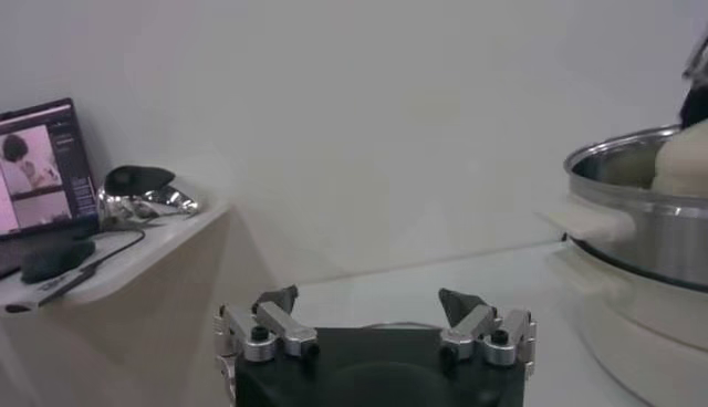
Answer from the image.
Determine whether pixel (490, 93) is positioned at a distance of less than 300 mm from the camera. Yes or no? no
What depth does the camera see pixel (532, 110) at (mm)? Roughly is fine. Roughly 617 mm.
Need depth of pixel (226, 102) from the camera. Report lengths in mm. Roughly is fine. I'd say 667 mm.
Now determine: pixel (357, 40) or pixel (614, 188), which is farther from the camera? Pixel (357, 40), I'd say.
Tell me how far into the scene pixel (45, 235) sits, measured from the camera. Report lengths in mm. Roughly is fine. Its depth is about 700 mm.
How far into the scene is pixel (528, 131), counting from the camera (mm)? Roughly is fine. I'd estimate 626 mm.
